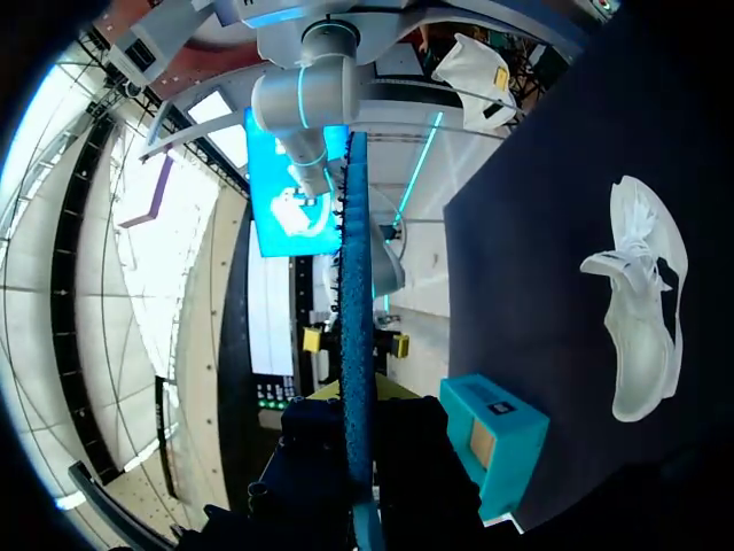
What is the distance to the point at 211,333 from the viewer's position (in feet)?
14.62

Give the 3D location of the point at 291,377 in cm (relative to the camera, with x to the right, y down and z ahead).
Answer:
(-200.1, 263.3, 610.9)

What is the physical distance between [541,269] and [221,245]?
19.548ft

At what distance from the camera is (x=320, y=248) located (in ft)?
5.25

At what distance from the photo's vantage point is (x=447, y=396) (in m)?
0.68

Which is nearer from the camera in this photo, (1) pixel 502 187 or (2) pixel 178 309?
(1) pixel 502 187

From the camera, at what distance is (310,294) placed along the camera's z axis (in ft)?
20.51

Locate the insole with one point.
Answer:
[353, 288]

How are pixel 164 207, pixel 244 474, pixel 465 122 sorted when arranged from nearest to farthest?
pixel 465 122 → pixel 164 207 → pixel 244 474

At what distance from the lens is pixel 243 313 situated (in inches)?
214.37

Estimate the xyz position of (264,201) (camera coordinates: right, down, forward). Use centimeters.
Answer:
(-64.8, -51.5, 141.6)

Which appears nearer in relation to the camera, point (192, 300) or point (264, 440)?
point (192, 300)

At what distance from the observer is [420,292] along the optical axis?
4.53 meters

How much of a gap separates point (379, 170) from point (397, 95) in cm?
279.6

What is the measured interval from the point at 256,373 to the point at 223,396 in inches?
54.07

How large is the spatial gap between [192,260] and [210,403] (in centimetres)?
321.5

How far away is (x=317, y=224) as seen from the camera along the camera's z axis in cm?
151.9

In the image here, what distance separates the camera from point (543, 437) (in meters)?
0.32
